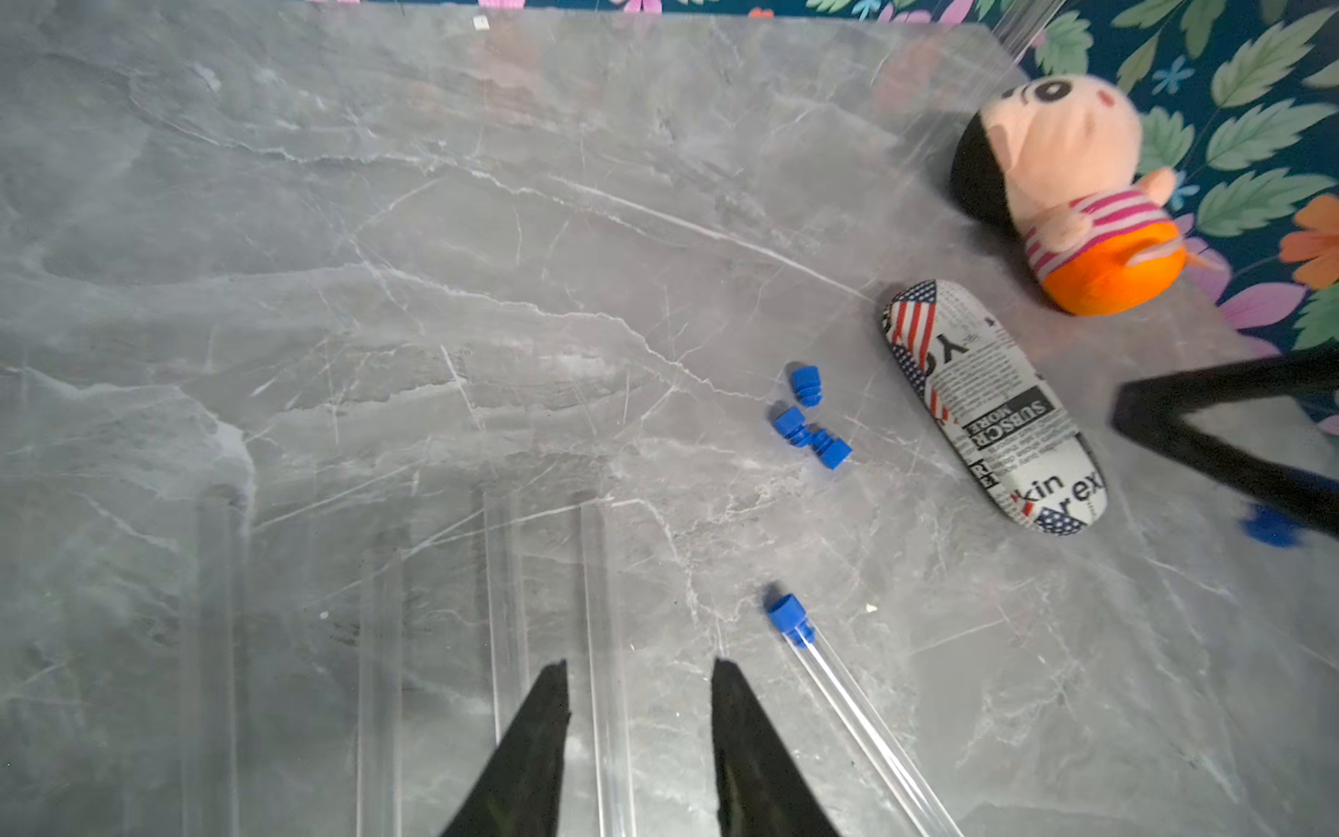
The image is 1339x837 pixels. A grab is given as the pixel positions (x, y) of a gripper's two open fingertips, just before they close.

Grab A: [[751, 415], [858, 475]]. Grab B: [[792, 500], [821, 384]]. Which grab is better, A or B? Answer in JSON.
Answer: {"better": "A", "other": "blocked"}

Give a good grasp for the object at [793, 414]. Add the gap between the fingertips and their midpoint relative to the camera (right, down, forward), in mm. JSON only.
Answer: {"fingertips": [[750, 399], [863, 483]], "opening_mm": 78, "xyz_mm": [90, 11, 269]}

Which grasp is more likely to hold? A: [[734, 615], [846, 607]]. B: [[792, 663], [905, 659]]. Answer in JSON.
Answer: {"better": "A", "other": "slips"}

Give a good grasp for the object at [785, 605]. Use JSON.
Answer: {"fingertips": [[774, 663], [814, 598]]}

